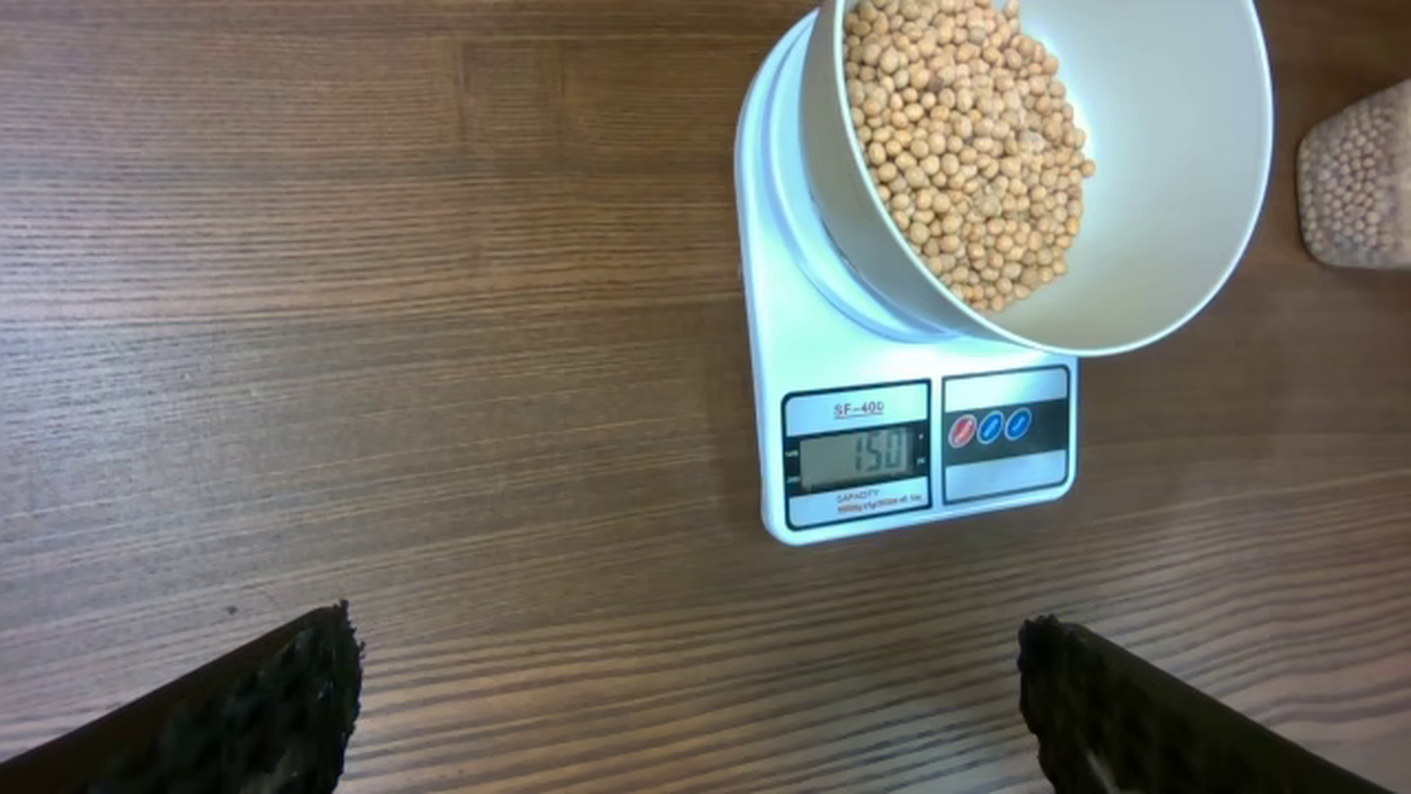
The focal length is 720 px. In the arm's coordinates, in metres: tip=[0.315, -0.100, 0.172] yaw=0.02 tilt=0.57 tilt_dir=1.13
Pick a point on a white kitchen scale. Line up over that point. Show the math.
White kitchen scale: at (913, 415)
Where the gripper would land: (571, 507)
Gap right in the image ≈ 0.136 m
Gap up in the image ≈ 0.036 m
Image right, in the arm's axes = (cos(yaw), sin(yaw)) = (cos(0.02), sin(0.02)) = (1.000, 0.020)
Image up, in the arm's axes = (-sin(yaw), cos(yaw)) = (-0.020, 1.000)
Move = gap right × image right + gap up × image up = 0.136 × (1.000, 0.020) + 0.036 × (-0.020, 1.000) = (0.135, 0.039) m
Target = tip + move = (0.315, -0.100) + (0.135, 0.039) = (0.450, -0.061) m
Distance to move = √(0.135² + 0.039²) = 0.141 m
Lined up already (within 0.02 m)? 0.141 ≥ 0.02, so no
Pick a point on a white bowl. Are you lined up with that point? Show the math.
White bowl: at (1162, 73)
Where the gripper would land: (571, 507)
Gap right in the image ≈ 0.207 m
Gap up in the image ≈ 0.164 m
Image right, in the arm's axes = (cos(yaw), sin(yaw)) = (cos(0.02), sin(0.02)) = (1.000, 0.020)
Image up, in the arm's axes = (-sin(yaw), cos(yaw)) = (-0.020, 1.000)
Move = gap right × image right + gap up × image up = 0.207 × (1.000, 0.020) + 0.164 × (-0.020, 1.000) = (0.204, 0.168) m
Target = tip + move = (0.315, -0.100) + (0.204, 0.168) = (0.519, 0.068) m
Distance to move = √(0.204² + 0.168²) = 0.264 m
Lined up (within 0.02 m)? 0.264 ≥ 0.02, so no
